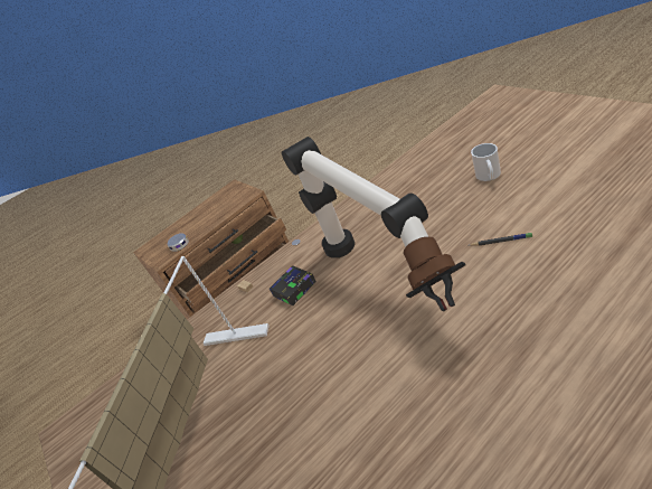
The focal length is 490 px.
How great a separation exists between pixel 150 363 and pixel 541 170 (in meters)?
1.020

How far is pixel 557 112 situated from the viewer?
55.96 inches

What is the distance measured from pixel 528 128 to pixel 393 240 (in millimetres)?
569

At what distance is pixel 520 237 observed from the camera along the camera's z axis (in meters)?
1.087

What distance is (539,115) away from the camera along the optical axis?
1.440 meters

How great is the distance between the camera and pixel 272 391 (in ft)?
3.339

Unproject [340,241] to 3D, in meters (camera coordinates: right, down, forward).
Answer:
(0.039, -0.010, 1.246)

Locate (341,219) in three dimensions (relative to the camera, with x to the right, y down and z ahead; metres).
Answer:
(0.046, -0.071, 1.380)

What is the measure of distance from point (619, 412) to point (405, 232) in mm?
446

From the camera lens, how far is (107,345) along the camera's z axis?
2587 millimetres

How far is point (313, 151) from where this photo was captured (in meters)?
1.084

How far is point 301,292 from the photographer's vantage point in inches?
46.91

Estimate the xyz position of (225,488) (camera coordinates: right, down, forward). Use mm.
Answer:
(-174, 425, 896)

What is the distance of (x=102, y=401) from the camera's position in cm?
116.4

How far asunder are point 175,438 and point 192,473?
0.083 m

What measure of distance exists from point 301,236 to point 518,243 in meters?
0.583

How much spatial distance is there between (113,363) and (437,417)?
204.0cm

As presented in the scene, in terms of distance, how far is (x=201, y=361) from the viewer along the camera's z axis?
1.037 meters
